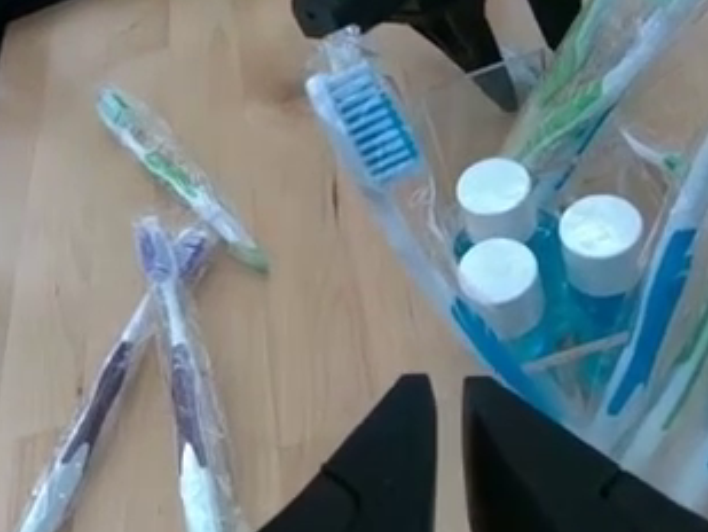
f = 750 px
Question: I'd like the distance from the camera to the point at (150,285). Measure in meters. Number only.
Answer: 0.354

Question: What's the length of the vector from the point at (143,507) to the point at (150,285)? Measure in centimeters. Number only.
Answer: 10.3

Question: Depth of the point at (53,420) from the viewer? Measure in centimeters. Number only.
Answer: 34.7

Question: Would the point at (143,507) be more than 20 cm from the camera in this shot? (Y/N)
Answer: Y

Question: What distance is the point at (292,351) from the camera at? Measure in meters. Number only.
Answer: 0.327

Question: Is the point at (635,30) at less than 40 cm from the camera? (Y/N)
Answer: Y

